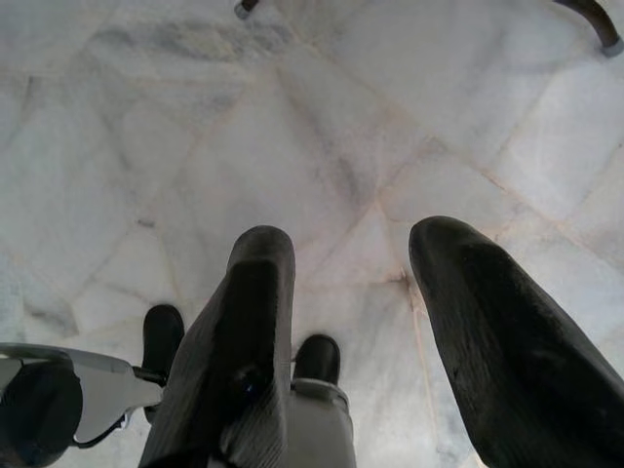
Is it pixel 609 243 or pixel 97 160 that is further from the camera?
pixel 97 160

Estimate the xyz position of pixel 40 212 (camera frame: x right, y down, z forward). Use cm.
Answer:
(-50.4, -3.1, 73.3)

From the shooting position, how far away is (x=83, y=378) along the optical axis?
372mm

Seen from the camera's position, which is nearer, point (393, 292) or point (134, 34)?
point (393, 292)

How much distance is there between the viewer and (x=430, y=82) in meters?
0.672

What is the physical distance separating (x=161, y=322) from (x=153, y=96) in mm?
413

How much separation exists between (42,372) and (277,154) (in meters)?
0.471

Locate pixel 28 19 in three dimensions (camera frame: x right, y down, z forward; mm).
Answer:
(-579, -432, 811)

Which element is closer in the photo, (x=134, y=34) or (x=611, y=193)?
(x=611, y=193)

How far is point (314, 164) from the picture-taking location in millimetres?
680

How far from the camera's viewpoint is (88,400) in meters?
0.375

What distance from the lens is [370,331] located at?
642 mm

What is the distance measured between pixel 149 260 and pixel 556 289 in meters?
0.682

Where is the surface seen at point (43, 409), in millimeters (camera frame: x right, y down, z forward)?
(-216, 147, 318)

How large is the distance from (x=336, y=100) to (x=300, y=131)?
0.270 feet

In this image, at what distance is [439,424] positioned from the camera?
617 millimetres

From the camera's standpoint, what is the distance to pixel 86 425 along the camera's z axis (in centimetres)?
37.1

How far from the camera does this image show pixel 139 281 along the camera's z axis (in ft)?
2.276

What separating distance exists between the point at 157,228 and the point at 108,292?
5.62 inches

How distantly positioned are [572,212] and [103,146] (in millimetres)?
826

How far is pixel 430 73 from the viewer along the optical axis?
26.54 inches
